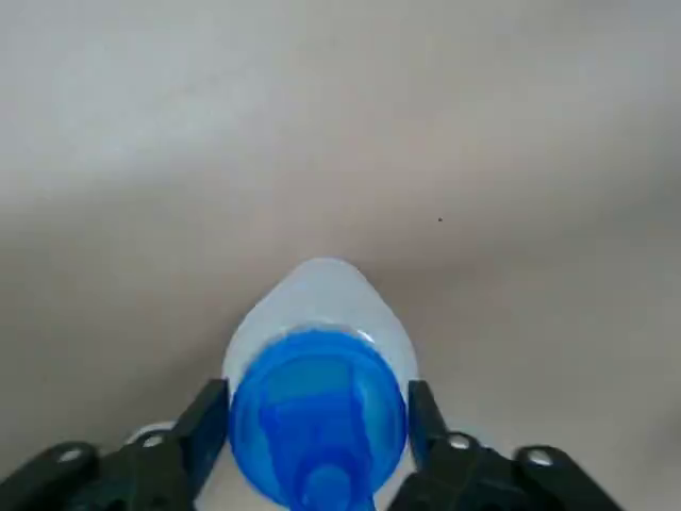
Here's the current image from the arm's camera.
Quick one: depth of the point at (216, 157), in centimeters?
It's 35.9 cm away.

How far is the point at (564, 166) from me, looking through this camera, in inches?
Estimated at 14.6 in.

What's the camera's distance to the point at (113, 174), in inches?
Roughly 14.1 in.

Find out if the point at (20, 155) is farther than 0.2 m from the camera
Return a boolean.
true

